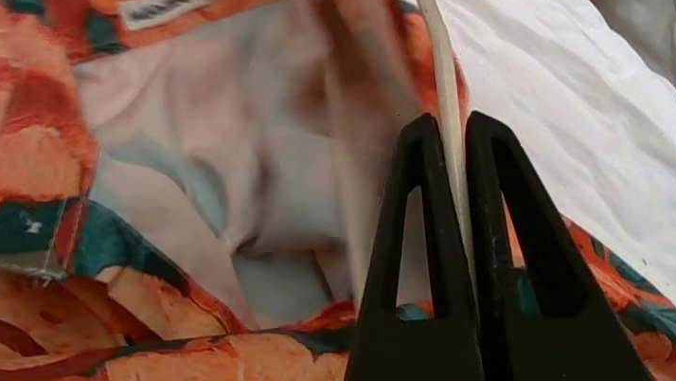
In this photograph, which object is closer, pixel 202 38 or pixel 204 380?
pixel 204 380

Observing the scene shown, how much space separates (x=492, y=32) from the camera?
488 mm

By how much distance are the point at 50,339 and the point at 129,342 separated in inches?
0.96

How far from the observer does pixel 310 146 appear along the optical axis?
27.3cm

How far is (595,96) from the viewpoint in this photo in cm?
50.8

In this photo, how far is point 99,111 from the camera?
0.921 ft

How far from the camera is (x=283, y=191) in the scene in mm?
266

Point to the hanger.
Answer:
(446,50)

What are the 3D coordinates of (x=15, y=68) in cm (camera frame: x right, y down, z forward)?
(-12.2, -4.7, 24.2)

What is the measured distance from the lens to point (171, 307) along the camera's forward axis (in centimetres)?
22.7

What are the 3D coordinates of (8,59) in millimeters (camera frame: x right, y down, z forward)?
(-125, -51, 244)

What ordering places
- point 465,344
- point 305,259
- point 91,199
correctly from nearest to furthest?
1. point 465,344
2. point 91,199
3. point 305,259

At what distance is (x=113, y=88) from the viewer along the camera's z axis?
0.953ft

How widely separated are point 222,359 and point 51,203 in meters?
0.081

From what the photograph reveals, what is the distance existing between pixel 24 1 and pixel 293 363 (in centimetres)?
19.6

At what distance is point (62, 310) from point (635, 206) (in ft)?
1.260

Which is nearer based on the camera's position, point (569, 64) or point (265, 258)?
point (265, 258)

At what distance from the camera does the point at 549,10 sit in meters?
0.566
